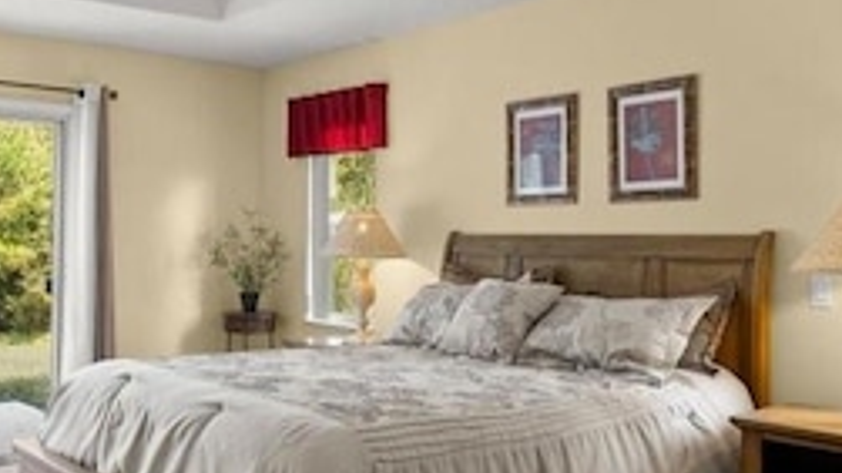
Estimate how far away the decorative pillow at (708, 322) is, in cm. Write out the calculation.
Endpoints: (723, 283), (705, 371)
Real span ≈ 35.2 cm
Span in pixels = √((723 − 705)² + (371 − 283)²) = 90 px
Focal length ≈ 920 px
Distance = focal length × real span / span in pixels = 920 × 35.2 / 90 = 359.8 cm
